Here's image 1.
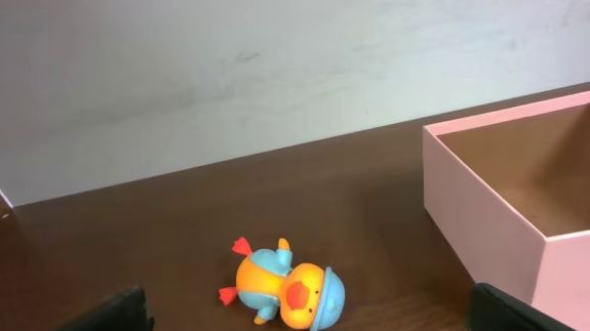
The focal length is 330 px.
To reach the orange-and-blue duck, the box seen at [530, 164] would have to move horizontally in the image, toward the left.
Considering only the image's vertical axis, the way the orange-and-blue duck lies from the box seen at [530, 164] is down.
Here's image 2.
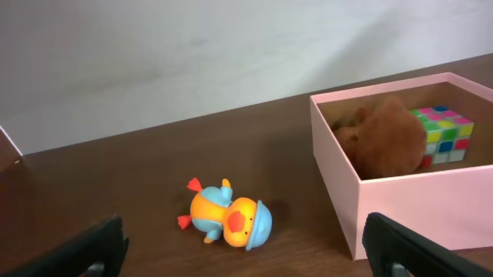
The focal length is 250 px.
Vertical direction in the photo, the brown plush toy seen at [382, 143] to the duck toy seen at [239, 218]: down.
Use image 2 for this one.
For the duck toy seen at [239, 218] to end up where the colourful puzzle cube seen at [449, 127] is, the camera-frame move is 0.26 m right, 0.10 m up and 0.04 m forward.
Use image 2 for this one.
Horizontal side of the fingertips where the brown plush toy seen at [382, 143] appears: right
